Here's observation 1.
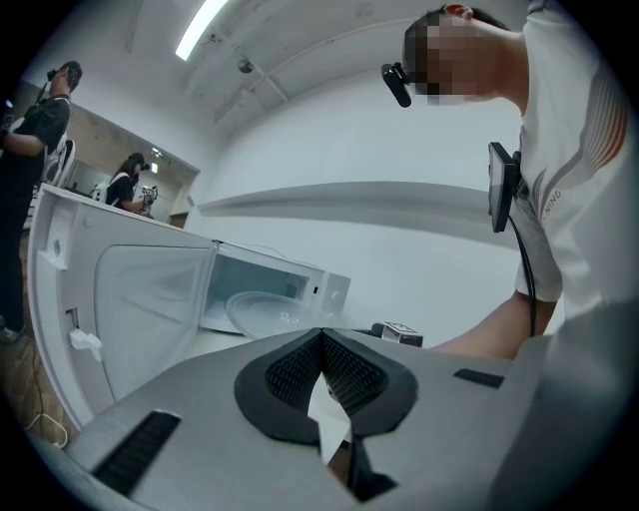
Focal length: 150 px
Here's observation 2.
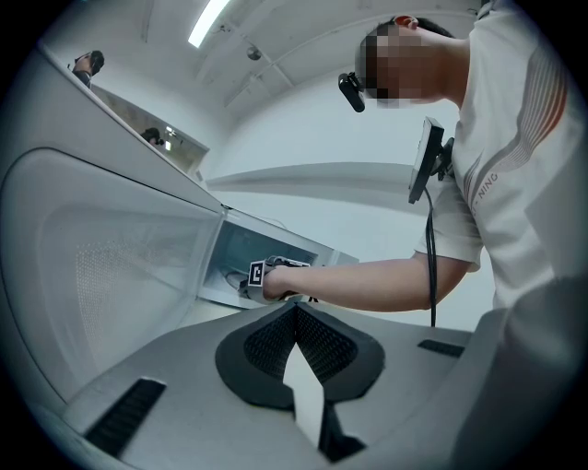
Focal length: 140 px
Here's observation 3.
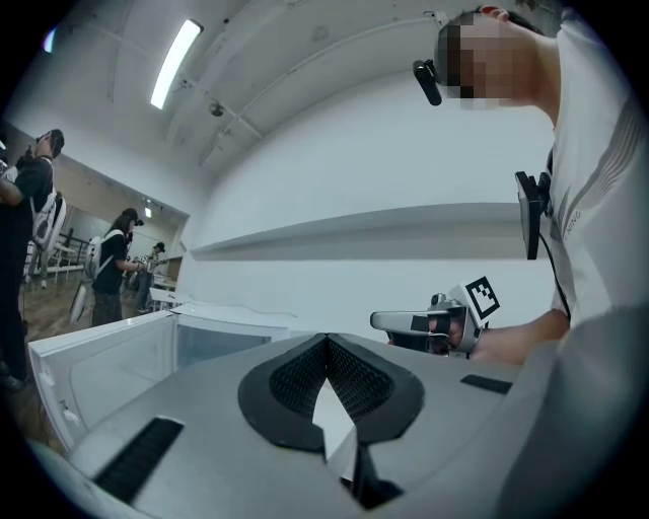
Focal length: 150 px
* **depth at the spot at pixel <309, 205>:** 778mm
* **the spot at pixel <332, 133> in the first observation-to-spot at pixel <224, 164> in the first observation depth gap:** 1045mm
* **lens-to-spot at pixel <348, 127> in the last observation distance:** 850mm
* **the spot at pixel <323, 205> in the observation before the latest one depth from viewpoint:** 861mm
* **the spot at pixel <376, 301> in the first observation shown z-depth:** 680mm
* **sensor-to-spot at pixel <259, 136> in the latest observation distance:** 1691mm
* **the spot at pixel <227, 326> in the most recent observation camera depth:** 368mm
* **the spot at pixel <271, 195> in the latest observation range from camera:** 1034mm
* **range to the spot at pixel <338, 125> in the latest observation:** 918mm
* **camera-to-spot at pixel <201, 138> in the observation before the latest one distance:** 2115mm
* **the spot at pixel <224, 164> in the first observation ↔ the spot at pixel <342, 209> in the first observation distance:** 2278mm
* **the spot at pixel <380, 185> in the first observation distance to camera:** 653mm
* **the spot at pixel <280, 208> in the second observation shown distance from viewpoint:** 1085mm
